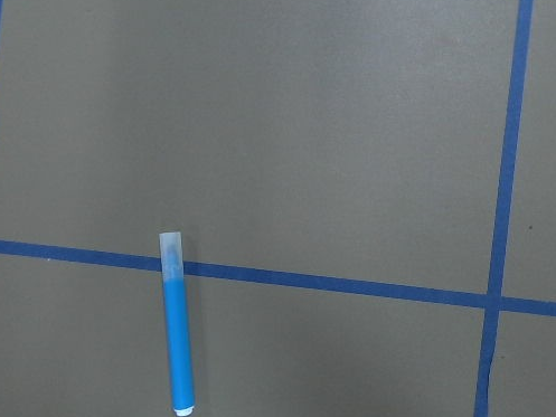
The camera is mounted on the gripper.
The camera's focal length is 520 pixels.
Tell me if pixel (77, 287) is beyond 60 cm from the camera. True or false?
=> False
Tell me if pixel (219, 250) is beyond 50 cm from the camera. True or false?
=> False
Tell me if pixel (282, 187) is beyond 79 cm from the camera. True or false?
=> False
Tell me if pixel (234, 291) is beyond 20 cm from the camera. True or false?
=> True
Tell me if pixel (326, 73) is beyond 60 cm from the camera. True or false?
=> False
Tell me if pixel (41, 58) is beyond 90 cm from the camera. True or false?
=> False
